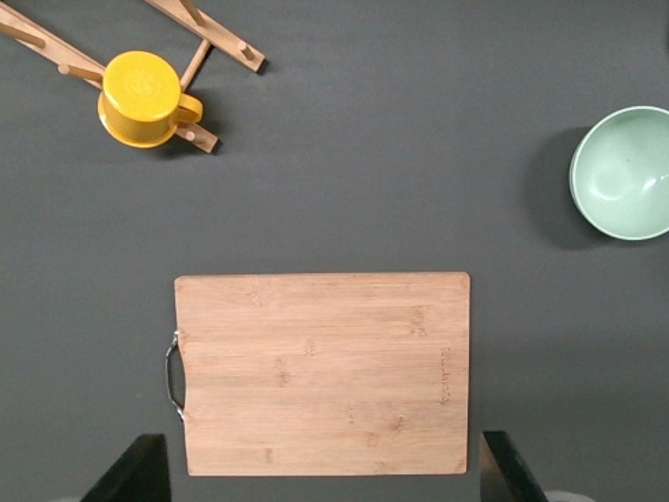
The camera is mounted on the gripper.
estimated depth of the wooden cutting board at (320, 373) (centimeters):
61.6
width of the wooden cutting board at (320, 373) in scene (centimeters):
32.6
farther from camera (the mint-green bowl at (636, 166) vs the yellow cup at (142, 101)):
mint-green bowl
